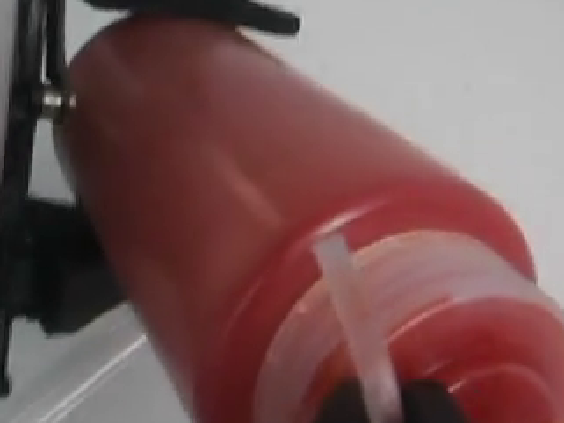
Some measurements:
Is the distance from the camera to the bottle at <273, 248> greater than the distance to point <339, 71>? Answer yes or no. no
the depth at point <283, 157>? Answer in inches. 6.0
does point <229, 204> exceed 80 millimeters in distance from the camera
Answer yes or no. yes
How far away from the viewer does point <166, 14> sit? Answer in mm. 224
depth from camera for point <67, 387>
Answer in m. 0.413
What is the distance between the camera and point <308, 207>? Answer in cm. 13.8
